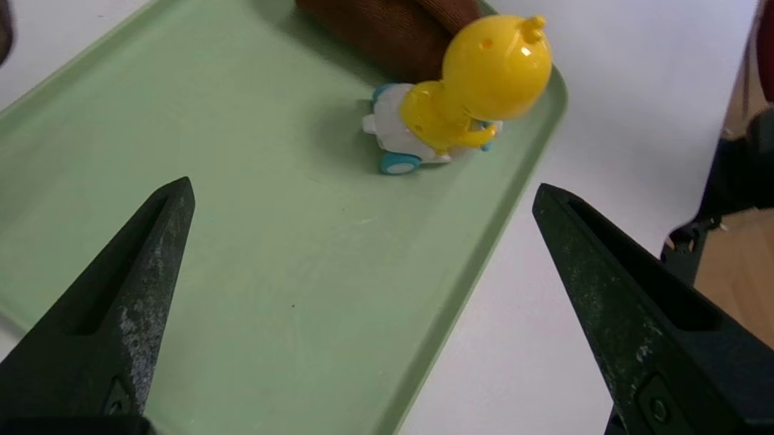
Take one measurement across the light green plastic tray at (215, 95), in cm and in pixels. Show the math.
Physical size: about 28.0 cm
Opposite edges: (42, 84), (461, 308)
Size in pixels = sqrt((461 - 42)^2 + (308 - 84)^2) = 475 px
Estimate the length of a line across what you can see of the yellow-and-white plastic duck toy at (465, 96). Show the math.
Physical size: about 10.6 cm
Opposite edges: (387, 151), (546, 39)
Size in pixels = sqrt((546 - 387)^2 + (151 - 39)^2) = 194 px
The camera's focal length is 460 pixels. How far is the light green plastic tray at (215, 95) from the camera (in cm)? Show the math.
Depth = focal length * physical size / size in pixels = 460 * 28.0 / 475 = 27.1 cm
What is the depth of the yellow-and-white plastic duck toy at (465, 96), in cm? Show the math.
Depth = focal length * physical size / size in pixels = 460 * 10.6 / 194 = 25.1 cm
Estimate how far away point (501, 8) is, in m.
0.40
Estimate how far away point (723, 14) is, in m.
0.52
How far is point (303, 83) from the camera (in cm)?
30.9
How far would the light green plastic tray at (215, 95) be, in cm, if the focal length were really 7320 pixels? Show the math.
Depth = focal length * physical size / size in pixels = 7320 * 28.0 / 475 = 431.5 cm
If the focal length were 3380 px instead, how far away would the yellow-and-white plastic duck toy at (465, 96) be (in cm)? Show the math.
Depth = focal length * physical size / size in pixels = 3380 * 10.6 / 194 = 184.7 cm
